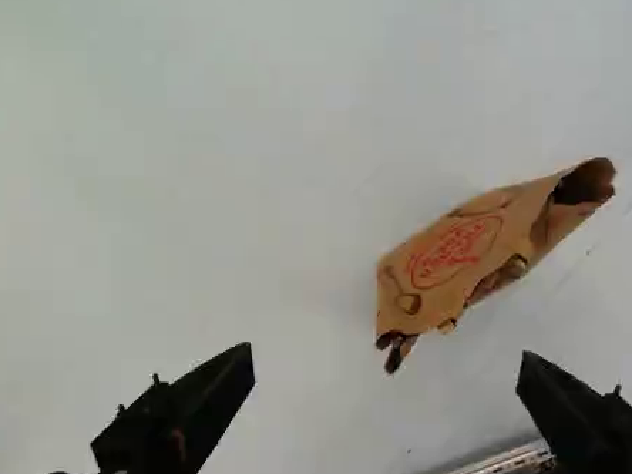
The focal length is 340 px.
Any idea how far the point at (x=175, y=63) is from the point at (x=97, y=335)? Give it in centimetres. 73.4 cm.
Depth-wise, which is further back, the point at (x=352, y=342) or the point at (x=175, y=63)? The point at (x=175, y=63).
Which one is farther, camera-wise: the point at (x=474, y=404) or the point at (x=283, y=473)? The point at (x=283, y=473).
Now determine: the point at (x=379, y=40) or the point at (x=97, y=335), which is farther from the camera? The point at (x=97, y=335).
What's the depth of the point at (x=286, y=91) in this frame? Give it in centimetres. 87.2 cm.
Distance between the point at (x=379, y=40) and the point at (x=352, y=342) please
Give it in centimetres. 69.3 cm.
